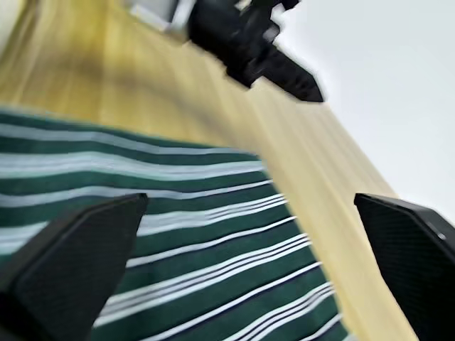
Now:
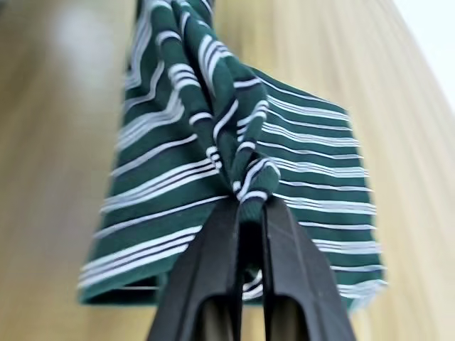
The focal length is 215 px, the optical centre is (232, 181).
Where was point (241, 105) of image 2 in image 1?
moved
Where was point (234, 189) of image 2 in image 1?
moved
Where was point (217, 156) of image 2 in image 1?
moved
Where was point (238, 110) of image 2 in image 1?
moved
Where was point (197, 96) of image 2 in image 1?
moved
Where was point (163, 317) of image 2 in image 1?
on the gripper
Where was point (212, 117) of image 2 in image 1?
moved
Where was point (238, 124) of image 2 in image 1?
moved
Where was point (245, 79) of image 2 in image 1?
moved
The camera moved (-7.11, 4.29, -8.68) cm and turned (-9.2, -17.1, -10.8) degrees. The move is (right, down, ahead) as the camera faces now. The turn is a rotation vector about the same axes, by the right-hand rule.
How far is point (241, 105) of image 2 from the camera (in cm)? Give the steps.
Match in image 1: it moved, so can't triangulate
Depth ≈ 9.9 cm
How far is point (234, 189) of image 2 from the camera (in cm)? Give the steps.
Match in image 1: it moved, so can't triangulate
Depth ≈ 8.1 cm
